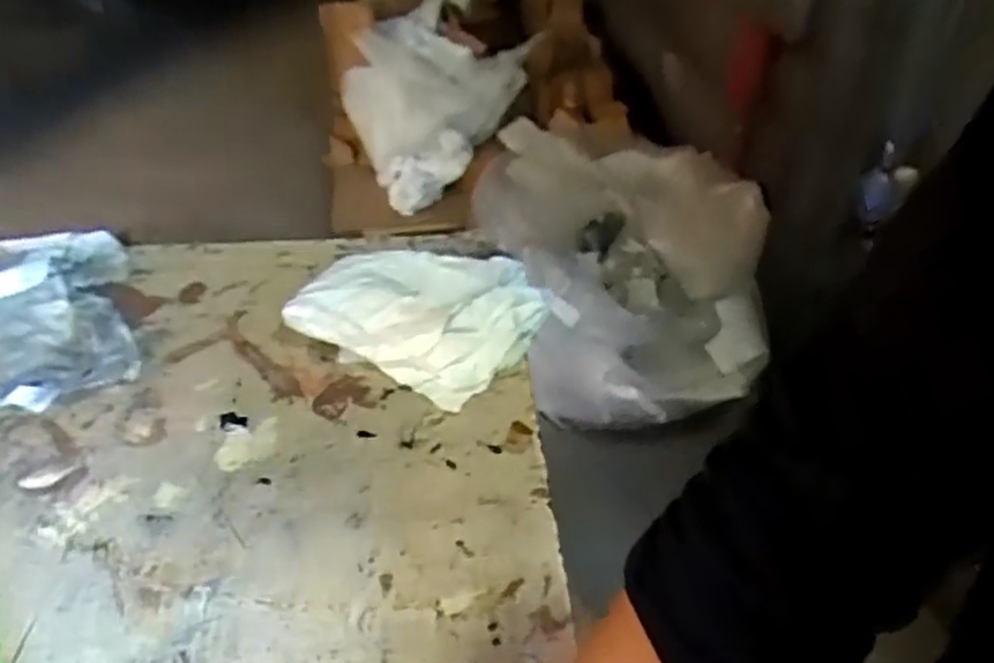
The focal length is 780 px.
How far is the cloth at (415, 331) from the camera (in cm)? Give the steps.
Edges: (282, 319), (542, 319)
True size ≈ 25.3 cm
Size in pixels = 542 − 282 = 260 px
Depth = focal length × true size / size in pixels = 780 × 25.3 / 260 = 75.9 cm
